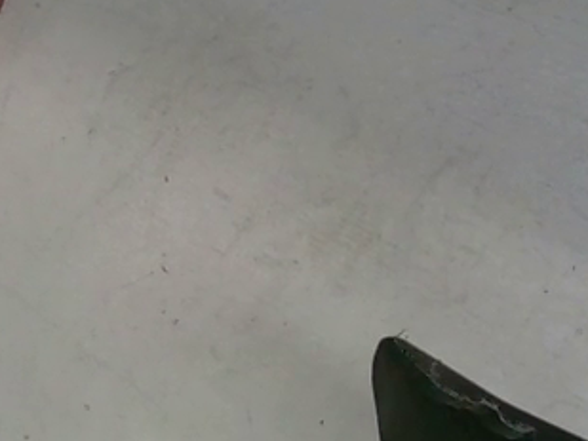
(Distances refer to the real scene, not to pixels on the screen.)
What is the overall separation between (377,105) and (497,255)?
0.111 meters

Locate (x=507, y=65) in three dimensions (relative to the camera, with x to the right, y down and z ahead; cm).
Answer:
(11.6, -8.5, 43.2)

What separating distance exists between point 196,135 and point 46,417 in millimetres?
186

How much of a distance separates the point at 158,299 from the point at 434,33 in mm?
221

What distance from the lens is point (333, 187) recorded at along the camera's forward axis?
0.418 meters

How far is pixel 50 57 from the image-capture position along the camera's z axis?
500 millimetres

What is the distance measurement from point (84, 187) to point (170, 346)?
0.399 feet

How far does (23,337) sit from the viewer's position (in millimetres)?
411

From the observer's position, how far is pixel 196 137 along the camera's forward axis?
0.449 metres

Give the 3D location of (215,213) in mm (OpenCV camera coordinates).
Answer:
(-45, -4, 424)

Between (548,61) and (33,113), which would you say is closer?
(548,61)

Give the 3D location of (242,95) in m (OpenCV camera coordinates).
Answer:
(-0.032, -0.075, 0.456)

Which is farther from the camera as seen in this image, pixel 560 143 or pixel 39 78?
pixel 39 78

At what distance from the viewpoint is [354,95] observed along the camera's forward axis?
1.447 ft

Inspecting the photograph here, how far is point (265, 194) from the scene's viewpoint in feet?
1.389

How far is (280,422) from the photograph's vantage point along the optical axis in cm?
36.5

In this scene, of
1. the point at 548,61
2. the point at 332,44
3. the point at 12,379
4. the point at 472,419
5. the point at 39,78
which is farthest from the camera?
the point at 39,78

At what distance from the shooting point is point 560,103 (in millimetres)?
415

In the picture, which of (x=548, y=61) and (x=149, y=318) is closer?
(x=149, y=318)

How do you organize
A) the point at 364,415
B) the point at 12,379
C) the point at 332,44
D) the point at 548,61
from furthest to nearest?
the point at 332,44 → the point at 548,61 → the point at 12,379 → the point at 364,415

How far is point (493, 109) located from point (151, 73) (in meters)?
0.209

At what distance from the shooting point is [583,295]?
36.9 centimetres

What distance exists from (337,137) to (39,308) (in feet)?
0.649
